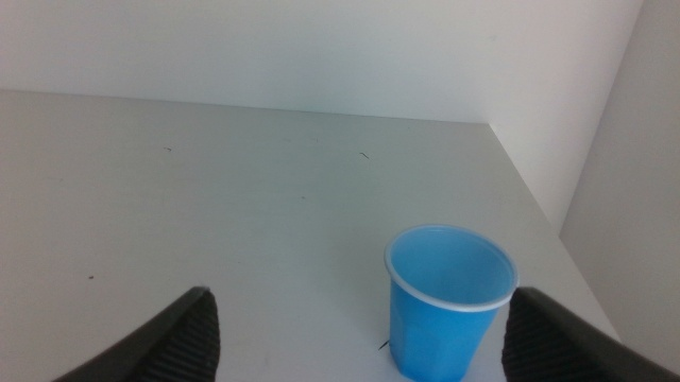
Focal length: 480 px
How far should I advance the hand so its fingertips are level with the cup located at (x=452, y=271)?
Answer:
164 mm along the approach axis.
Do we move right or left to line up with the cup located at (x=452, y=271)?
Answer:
Right, judging by the image.
